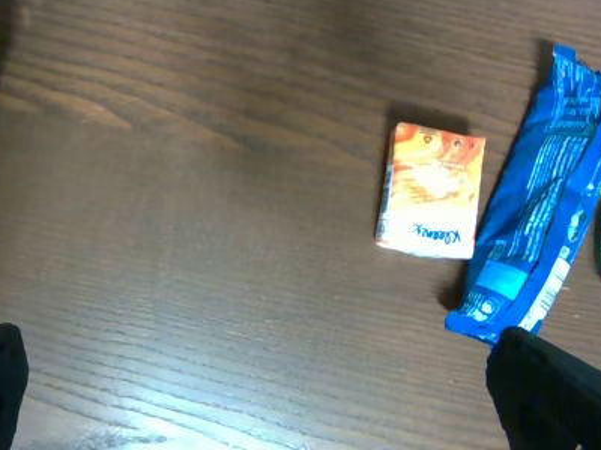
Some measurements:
Someone wants to drag the blue packet at (540, 212) to the orange packet at (433, 179). Do they drag it right or left in the picture? Left
Given a maximum jaw aperture of 8 centimeters, is the orange packet at (433, 179) narrow enough to be grasped between the jaws? Yes
